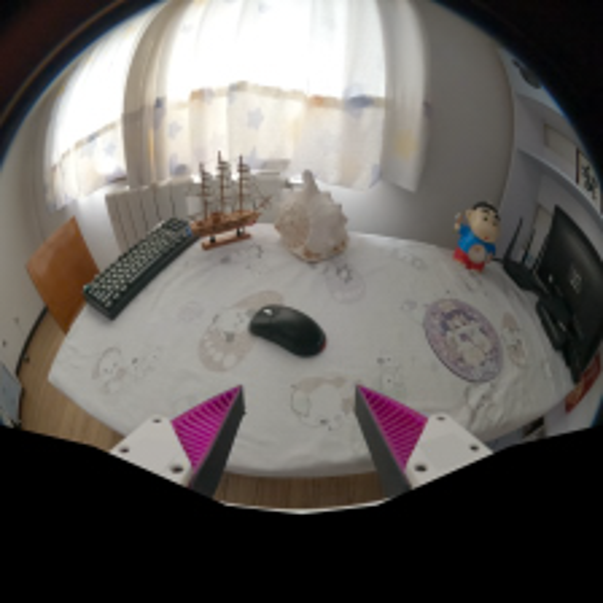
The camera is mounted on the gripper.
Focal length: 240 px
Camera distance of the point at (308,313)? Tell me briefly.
The z-distance from the camera to the point at (308,313) is 0.423 m.
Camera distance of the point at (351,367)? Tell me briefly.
The z-distance from the camera to the point at (351,367) is 0.347 m.
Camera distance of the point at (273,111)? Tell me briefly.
The z-distance from the camera to the point at (273,111) is 0.601 m.
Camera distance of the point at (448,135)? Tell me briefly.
The z-distance from the camera to the point at (448,135) is 0.556 m.
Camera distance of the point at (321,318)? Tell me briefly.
The z-distance from the camera to the point at (321,318) is 0.416 m.
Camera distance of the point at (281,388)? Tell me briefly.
The z-distance from the camera to the point at (281,388) is 0.312 m.
